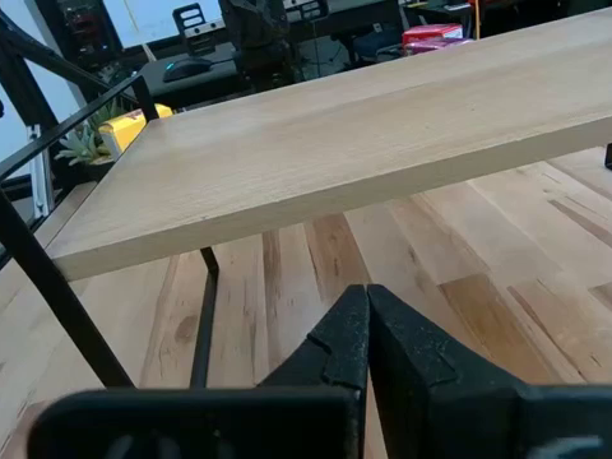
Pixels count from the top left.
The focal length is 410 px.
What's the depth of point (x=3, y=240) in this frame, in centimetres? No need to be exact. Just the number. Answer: 15
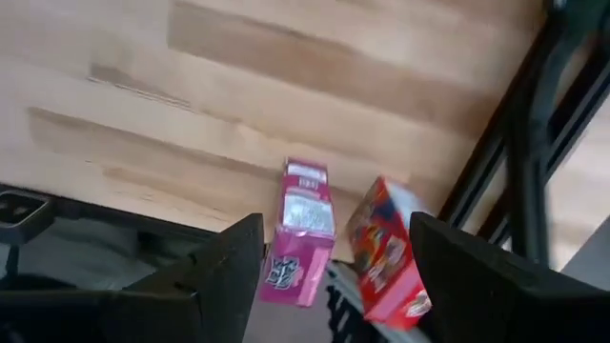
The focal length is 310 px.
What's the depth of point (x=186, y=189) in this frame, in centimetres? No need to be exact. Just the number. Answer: 33
